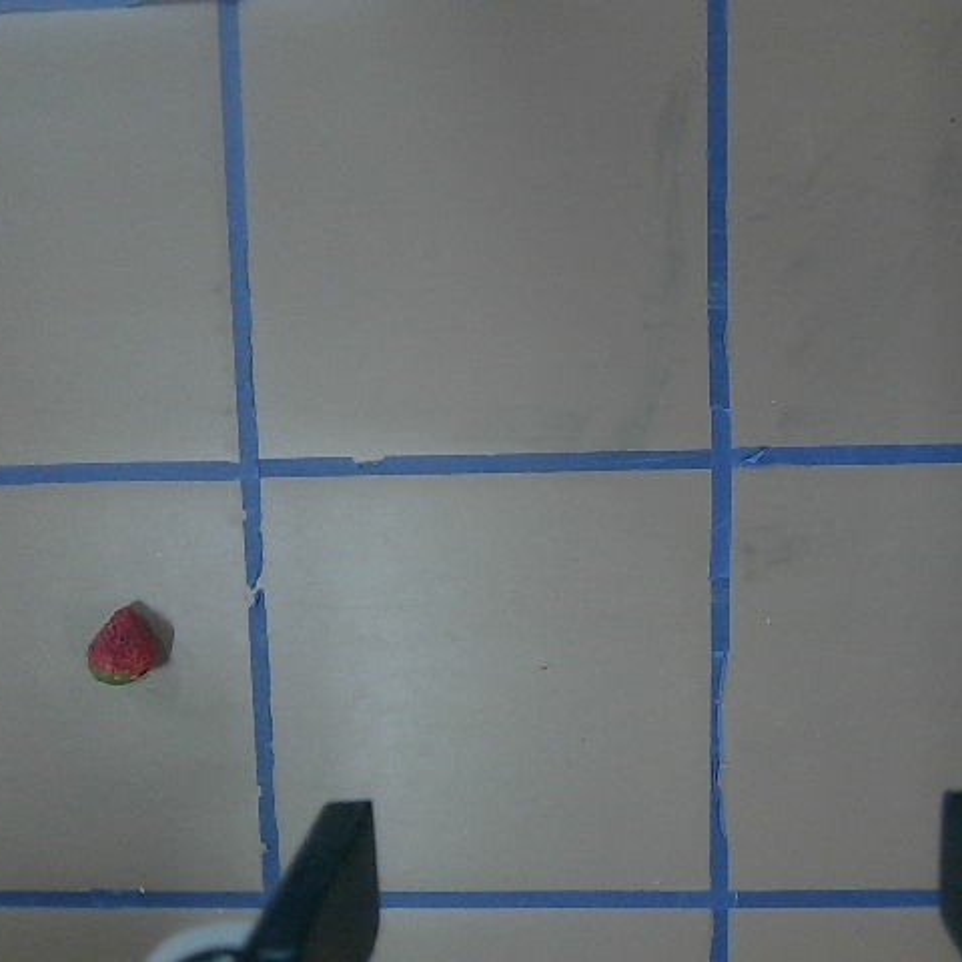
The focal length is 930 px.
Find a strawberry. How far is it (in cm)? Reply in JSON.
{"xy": [123, 650], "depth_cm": 46.9}
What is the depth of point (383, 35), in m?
0.459
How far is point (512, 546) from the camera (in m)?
0.482
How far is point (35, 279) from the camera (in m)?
0.477
